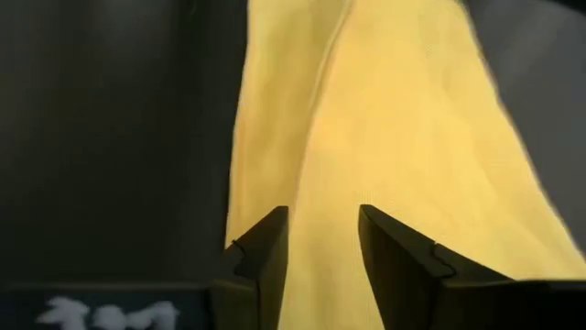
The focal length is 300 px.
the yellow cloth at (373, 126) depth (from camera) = 18.9 cm
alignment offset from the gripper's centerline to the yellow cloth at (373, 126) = Right 3.9 cm, up 1.3 cm
